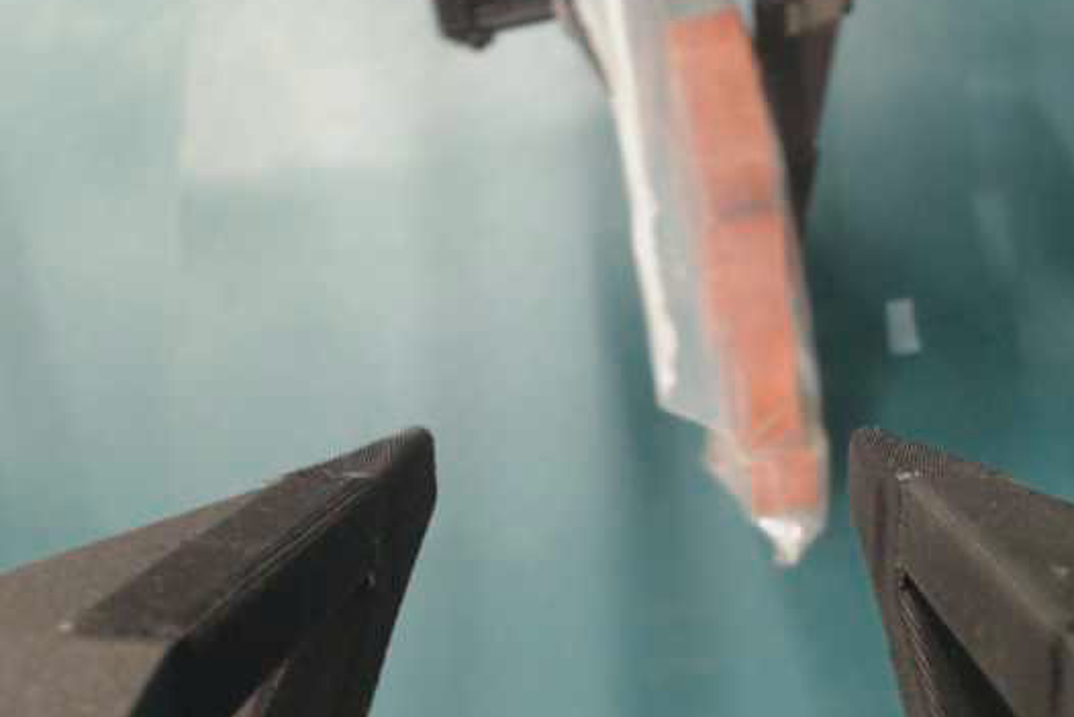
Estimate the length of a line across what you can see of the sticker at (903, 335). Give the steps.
Physical size ≈ 1.9 cm
Edges: (903, 299), (903, 356)
Size in pixels = 356 - 299 = 57 px
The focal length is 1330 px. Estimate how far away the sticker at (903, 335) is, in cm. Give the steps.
Depth = focal length * physical size / size in pixels = 1330 * 1.9 / 57 = 44.3 cm
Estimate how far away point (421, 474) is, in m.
0.156
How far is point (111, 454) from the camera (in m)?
0.449
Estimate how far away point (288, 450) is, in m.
0.440
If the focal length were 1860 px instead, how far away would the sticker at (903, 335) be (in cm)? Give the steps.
Depth = focal length * physical size / size in pixels = 1860 * 1.9 / 57 = 62.0 cm
